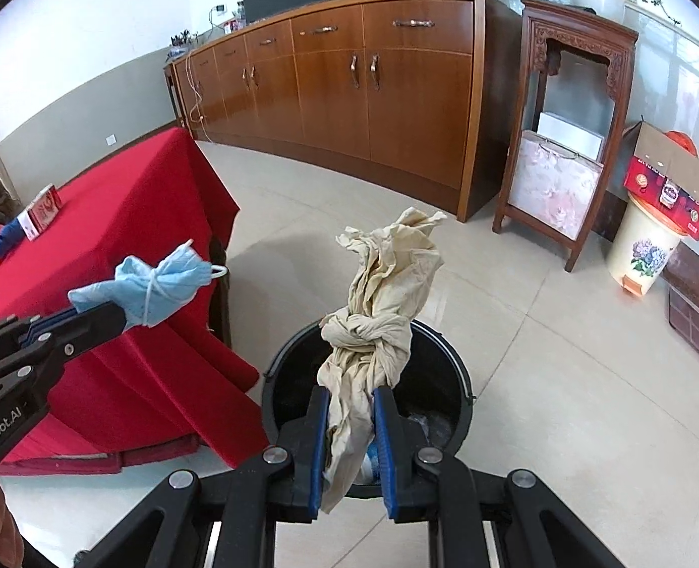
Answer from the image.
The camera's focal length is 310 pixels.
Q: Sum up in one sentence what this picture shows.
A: A gripper holds a knotted piece of pale fabric above a black bucket, while another gripper at the left holds a crumpled face mask.
Q: Distance of the mask located at column 159, row 288 from the lens?
A: Somewhere near 5.1 inches.
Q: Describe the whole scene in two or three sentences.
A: This is an indoor room with a pale tiled floor, a long curved wooden cabinet along the back and a cloth-covered table on the left. In the foreground, a gripper holds knotted fabric over an open bucket, and a second gripper holds a face mask. On the right are a carved wooden stand, a flower-patterned bin and a cardboard box.
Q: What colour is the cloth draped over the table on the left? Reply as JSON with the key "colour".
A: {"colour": "red"}
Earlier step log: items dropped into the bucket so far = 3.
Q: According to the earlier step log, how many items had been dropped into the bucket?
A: The log says 3 items had been dropped into the bucket.
Q: Can you tell if the knotted beige stocking located at column 375, row 316 is closer to the camera than the point at column 92, row 237?
A: yes
